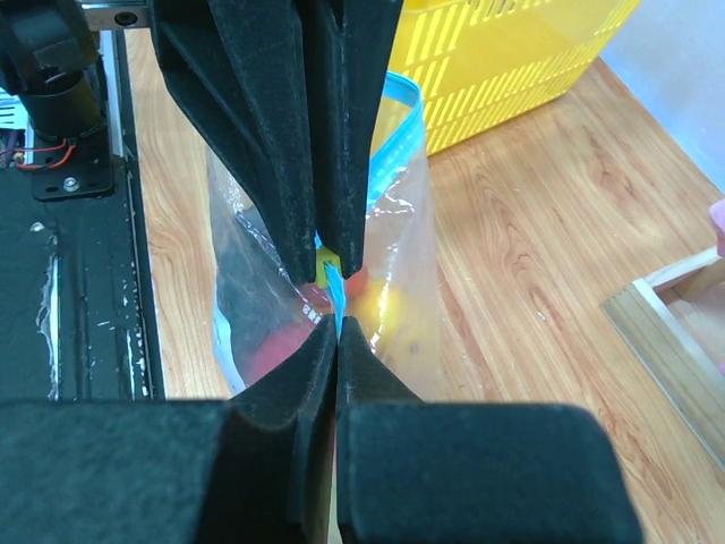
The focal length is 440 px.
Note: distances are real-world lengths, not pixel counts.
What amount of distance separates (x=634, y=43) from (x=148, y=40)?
0.705 metres

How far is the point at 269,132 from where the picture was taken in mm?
99

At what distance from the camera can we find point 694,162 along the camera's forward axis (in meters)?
0.605

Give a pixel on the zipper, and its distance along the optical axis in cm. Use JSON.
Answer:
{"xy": [340, 297], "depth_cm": 13.1}

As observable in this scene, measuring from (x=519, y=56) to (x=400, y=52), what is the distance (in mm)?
183

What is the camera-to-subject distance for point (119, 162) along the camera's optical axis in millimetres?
454

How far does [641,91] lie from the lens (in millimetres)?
672

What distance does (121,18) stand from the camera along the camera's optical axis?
124 mm

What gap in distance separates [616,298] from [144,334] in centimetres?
44.0

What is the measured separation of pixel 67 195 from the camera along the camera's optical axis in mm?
417

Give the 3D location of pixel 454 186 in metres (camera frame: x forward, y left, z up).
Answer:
(0.510, -0.111, 0.096)

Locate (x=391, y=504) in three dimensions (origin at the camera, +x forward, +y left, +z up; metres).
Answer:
(0.029, -0.002, -0.016)

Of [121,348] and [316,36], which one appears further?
[121,348]

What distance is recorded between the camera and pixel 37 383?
0.333 meters

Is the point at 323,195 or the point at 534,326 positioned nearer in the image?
the point at 323,195

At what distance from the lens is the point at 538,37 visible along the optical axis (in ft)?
1.381

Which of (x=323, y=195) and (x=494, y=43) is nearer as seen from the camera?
(x=323, y=195)

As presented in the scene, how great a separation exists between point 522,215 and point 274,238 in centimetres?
43.2
